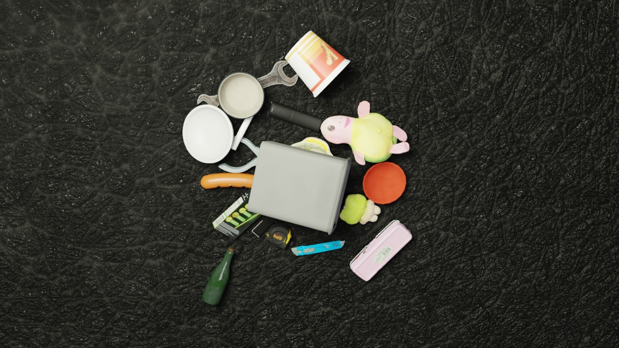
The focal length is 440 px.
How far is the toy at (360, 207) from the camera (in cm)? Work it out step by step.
Edge pixels: (340, 212), (381, 212)
Actual size ≈ 11.6 cm
Apparent size = 381 − 340 = 41 px
Distance from the camera = focal length × actual size ÷ apparent size = 440 × 11.6 ÷ 41 = 124.5 cm
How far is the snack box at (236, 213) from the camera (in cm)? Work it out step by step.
Edge pixels: (213, 227), (249, 194)
Actual size ≈ 13.4 cm
Apparent size = √((249 − 213)² + (227 − 194)²) = 49 px
Distance from the camera = focal length × actual size ÷ apparent size = 440 × 13.4 ÷ 49 = 120.3 cm
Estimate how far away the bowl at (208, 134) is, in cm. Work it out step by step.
Edge pixels: (208, 104), (208, 163)
Actual size ≈ 15.4 cm
Apparent size = 163 − 104 = 59 px
Distance from the camera = focal length × actual size ÷ apparent size = 440 × 15.4 ÷ 59 = 114.8 cm
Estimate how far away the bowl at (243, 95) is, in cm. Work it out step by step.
Edge pixels: (217, 94), (264, 94)
Actual size ≈ 11.9 cm
Apparent size = 264 − 217 = 47 px
Distance from the camera = focal length × actual size ÷ apparent size = 440 × 11.9 ÷ 47 = 111.4 cm
